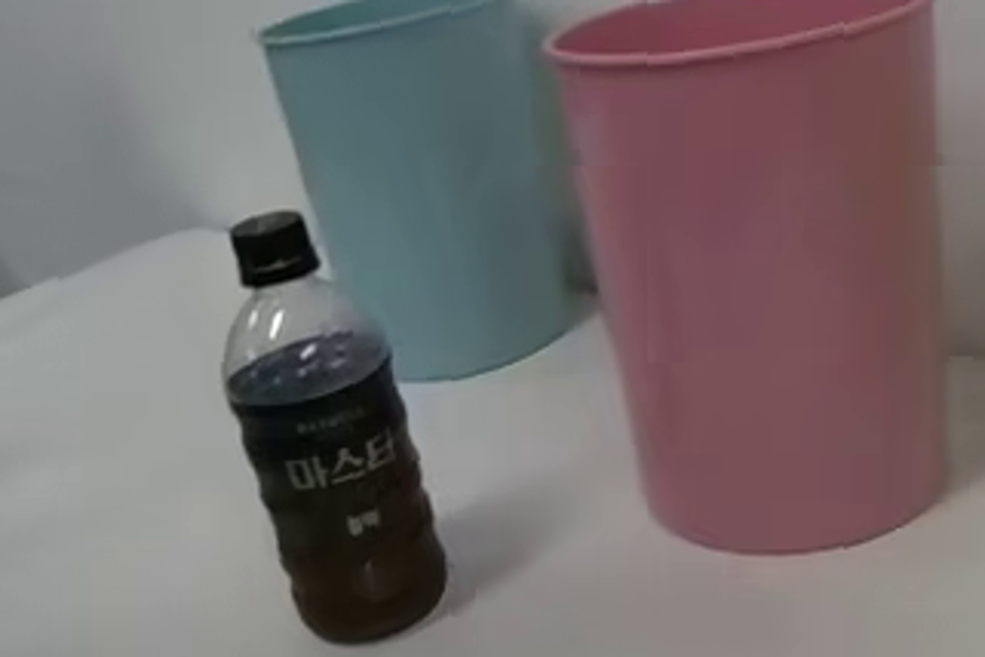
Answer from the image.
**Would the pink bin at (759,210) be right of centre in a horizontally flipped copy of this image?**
no

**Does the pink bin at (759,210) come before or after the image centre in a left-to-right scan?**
after

